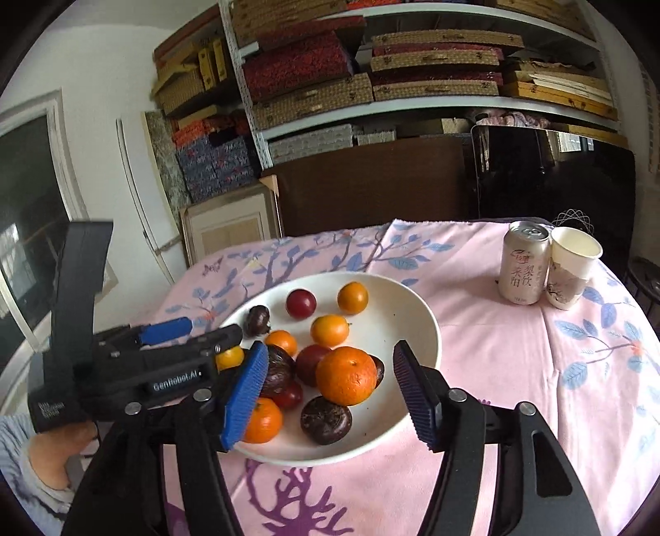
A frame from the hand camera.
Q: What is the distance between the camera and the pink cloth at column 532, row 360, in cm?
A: 18.7
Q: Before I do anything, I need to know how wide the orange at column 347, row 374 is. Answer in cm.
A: 4.4
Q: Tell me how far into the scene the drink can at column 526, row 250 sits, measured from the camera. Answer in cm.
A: 21.8
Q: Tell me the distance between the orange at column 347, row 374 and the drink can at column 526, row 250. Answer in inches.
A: 9.1
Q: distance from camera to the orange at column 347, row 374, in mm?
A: 169
